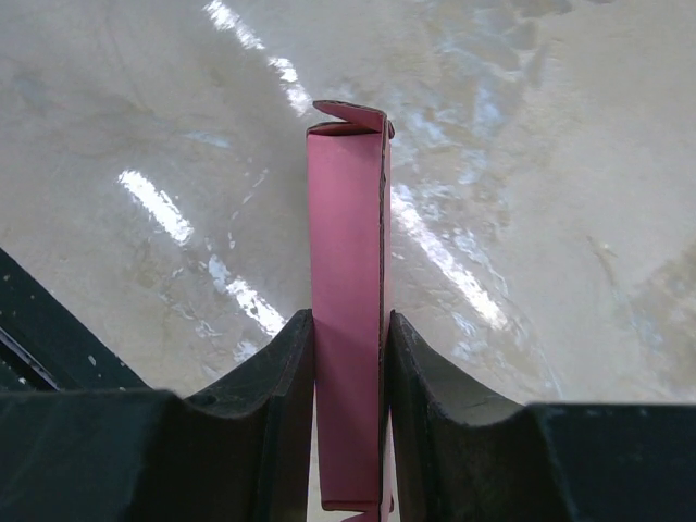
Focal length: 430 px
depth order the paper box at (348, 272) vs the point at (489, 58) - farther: The point at (489, 58)
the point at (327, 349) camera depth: 0.127 m
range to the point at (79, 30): 0.216 m
